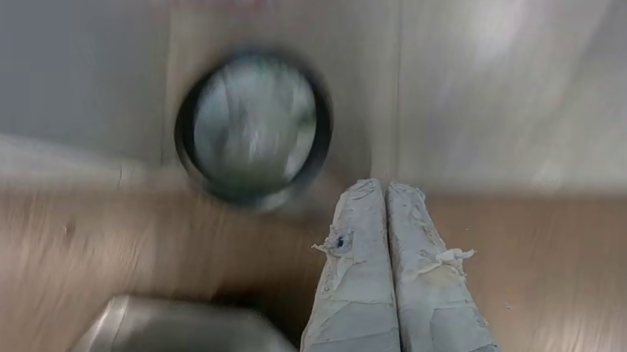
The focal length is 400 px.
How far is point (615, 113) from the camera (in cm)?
75.4
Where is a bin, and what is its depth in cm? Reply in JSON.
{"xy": [321, 137], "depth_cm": 50.1}
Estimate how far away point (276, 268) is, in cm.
83.5
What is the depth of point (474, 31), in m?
0.81
